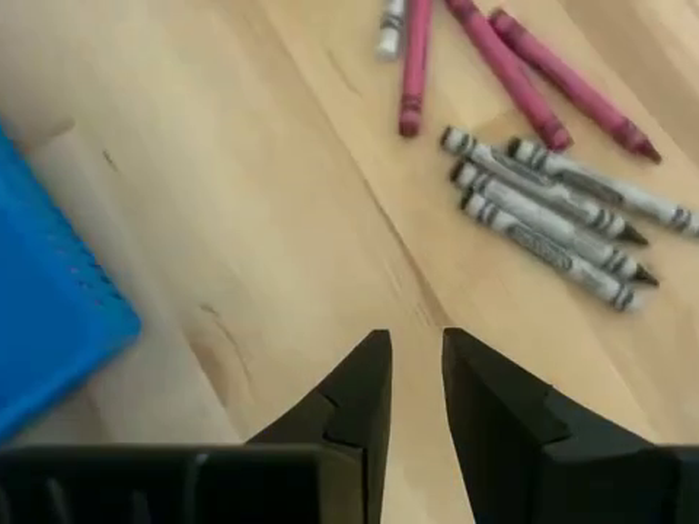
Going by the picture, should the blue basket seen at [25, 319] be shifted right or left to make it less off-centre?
Right.
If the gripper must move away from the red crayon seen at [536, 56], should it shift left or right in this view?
Left.
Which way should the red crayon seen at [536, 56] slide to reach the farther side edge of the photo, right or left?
Left.
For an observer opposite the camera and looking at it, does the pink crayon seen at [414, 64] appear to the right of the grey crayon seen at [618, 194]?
Yes.
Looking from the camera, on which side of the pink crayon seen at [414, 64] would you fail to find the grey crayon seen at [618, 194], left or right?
Left.
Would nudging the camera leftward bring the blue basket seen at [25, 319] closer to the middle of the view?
Yes.
